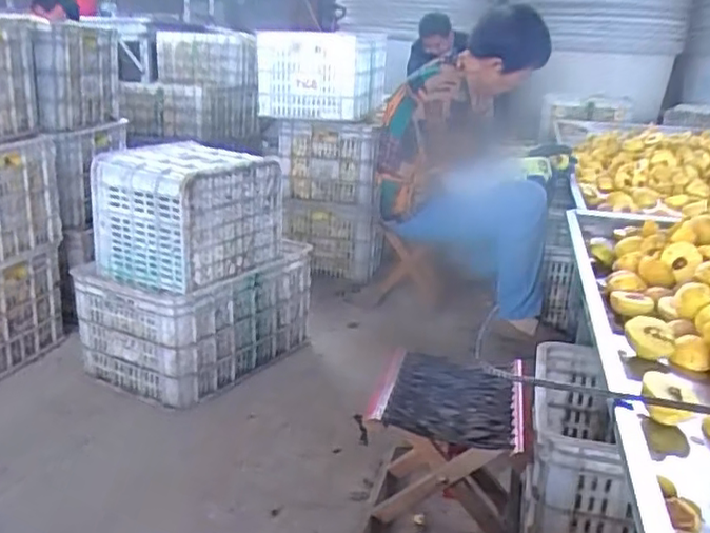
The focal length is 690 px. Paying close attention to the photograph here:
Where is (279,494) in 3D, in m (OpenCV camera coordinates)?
(-0.139, 0.420, 1.263)

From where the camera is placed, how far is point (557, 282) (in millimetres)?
2045

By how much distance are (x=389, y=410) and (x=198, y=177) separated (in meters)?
0.66

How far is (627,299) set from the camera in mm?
1117

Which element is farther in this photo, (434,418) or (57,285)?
(57,285)

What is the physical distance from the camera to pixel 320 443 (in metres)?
1.44

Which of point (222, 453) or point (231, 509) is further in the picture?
point (222, 453)

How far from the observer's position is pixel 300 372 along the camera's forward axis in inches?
71.03

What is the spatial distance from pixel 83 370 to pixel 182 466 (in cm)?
50.1

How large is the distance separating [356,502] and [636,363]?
56.8cm

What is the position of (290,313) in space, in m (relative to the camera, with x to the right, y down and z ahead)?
(-0.170, 0.123, 1.795)

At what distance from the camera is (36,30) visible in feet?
5.55

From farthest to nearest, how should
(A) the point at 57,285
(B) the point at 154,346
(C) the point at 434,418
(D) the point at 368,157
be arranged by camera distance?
(D) the point at 368,157 > (A) the point at 57,285 > (B) the point at 154,346 > (C) the point at 434,418

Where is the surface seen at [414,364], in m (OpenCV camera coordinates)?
(0.108, 0.178, 1.242)

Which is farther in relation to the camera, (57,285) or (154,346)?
(57,285)

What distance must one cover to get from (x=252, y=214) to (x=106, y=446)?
60.8 cm

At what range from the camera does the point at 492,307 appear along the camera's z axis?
6.553 ft

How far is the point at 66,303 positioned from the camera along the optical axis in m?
1.84

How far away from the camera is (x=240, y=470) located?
129.9cm

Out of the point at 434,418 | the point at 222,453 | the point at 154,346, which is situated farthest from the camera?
the point at 154,346

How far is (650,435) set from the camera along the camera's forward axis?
0.76 m

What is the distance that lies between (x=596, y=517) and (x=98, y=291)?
1127 mm

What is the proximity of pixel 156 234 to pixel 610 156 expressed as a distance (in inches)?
67.63
